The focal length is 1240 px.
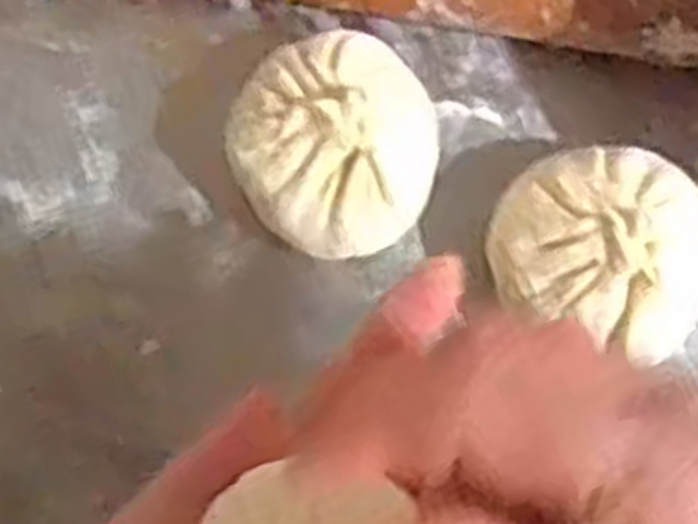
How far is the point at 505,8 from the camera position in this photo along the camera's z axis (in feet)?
1.338

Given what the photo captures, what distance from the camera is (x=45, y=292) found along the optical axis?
0.412m

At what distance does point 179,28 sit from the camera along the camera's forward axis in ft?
1.405

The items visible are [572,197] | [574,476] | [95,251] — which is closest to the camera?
[574,476]

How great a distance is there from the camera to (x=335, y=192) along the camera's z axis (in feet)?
1.242

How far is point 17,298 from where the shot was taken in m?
0.411

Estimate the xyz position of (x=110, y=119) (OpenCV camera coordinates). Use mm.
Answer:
(-82, -49, 423)

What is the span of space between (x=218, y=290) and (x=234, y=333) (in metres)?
0.015

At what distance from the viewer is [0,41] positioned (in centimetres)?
42.9

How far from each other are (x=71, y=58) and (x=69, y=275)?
7.6 cm

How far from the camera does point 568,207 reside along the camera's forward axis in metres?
0.375

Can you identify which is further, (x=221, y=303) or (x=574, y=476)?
(x=221, y=303)

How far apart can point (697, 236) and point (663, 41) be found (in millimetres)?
69

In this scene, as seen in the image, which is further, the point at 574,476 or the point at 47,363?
the point at 47,363

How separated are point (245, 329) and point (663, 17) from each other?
0.171 meters

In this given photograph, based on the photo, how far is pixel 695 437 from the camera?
0.653 feet

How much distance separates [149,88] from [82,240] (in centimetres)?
5.7

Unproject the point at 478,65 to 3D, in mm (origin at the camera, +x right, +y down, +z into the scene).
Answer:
(45, -68, 428)

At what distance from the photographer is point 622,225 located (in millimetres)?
363

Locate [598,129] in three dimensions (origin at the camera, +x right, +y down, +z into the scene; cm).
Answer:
(8.5, -4.5, 42.2)

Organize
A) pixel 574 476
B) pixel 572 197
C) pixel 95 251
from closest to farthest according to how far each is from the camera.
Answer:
pixel 574 476
pixel 572 197
pixel 95 251

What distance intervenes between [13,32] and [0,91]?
22 millimetres

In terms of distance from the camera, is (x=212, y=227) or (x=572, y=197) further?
(x=212, y=227)
